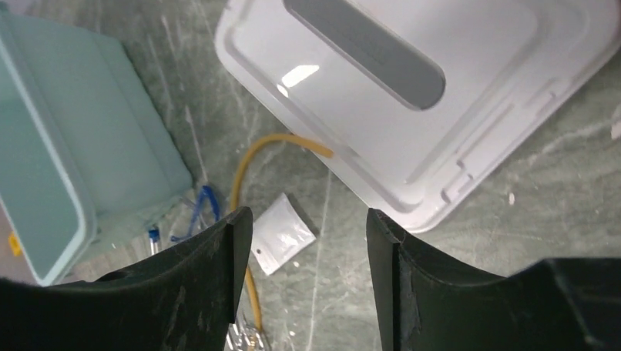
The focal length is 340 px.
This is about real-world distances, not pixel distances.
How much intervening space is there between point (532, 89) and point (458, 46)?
5.6 centimetres

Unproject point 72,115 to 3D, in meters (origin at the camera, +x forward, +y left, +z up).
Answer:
(0.352, 0.246, 0.062)

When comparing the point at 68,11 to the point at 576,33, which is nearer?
the point at 576,33

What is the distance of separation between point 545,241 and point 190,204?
0.400 m

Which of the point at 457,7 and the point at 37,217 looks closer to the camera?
the point at 457,7

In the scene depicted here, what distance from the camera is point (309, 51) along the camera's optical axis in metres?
0.292

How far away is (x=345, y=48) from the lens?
27.2 centimetres

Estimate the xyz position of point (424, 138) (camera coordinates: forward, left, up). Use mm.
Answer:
(252, -87, 28)

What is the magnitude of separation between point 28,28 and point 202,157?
0.224 meters

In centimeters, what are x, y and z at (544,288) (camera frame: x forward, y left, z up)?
(3.4, -2.5, -1.2)

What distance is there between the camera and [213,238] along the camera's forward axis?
10.3cm

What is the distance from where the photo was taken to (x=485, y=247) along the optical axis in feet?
0.843

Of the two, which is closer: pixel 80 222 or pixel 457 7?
pixel 457 7

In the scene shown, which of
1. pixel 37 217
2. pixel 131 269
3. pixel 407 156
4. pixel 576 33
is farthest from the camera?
pixel 37 217

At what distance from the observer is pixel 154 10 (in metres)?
0.421

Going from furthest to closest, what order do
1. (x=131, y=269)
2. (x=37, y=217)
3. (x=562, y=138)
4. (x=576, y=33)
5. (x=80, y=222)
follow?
(x=37, y=217) > (x=80, y=222) > (x=562, y=138) > (x=576, y=33) > (x=131, y=269)

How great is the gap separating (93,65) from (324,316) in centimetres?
40.3

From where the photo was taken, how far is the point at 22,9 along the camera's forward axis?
2.058 ft

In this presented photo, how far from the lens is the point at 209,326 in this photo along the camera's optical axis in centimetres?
9.3

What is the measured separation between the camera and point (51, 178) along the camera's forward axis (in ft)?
1.604

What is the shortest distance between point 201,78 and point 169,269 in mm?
359

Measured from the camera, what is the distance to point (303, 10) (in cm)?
28.7
